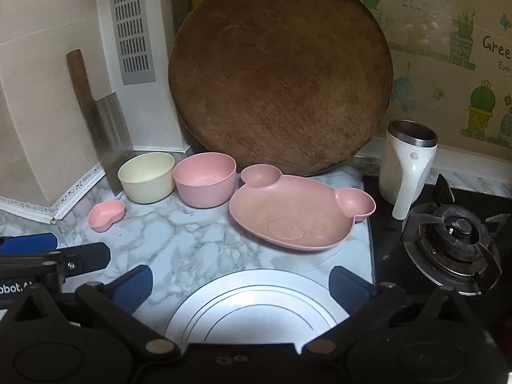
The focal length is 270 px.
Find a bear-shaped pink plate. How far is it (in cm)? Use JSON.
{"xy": [296, 211], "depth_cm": 45.2}
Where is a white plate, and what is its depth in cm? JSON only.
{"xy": [255, 307], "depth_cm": 30.4}
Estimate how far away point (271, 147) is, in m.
0.499
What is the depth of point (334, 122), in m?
0.443
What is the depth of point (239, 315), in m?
0.299
